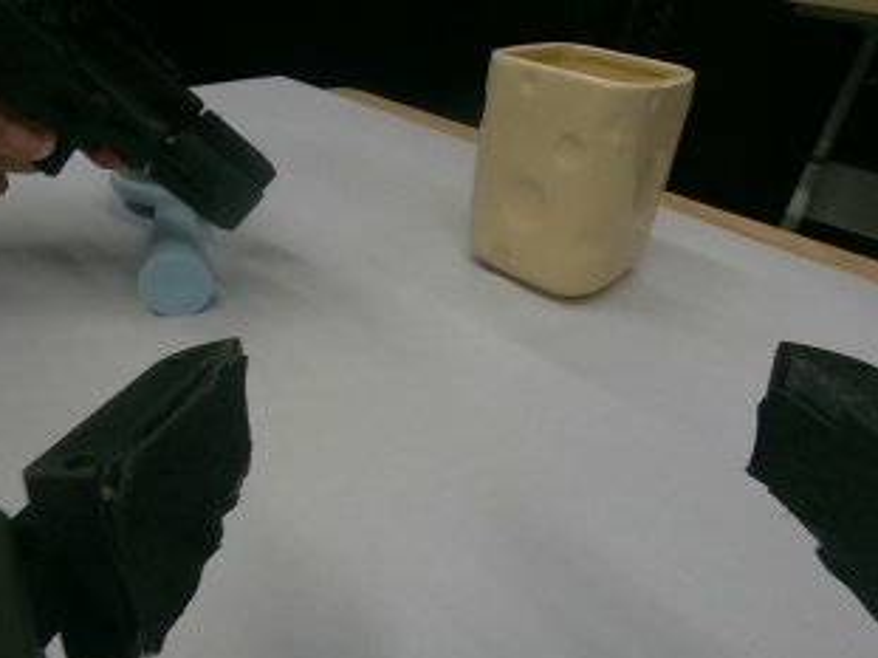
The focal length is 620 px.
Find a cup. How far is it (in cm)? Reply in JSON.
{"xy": [588, 105], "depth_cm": 26.7}
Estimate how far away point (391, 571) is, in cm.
18.2
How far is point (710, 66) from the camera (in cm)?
151.5
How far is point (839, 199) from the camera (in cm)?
158.3
